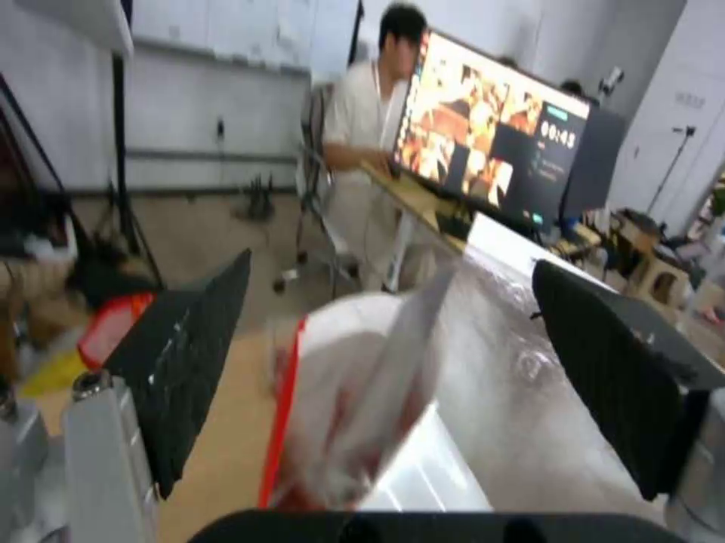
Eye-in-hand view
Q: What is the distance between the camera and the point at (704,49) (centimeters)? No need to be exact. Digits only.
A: 413
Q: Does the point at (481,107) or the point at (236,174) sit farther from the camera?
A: point at (236,174)
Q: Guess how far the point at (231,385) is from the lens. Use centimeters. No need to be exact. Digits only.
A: 57
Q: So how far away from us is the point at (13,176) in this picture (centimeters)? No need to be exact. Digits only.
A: 189
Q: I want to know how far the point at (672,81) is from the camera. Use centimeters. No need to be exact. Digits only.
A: 441
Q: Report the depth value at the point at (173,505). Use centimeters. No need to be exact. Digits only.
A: 42
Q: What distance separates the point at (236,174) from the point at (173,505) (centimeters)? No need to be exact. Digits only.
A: 274
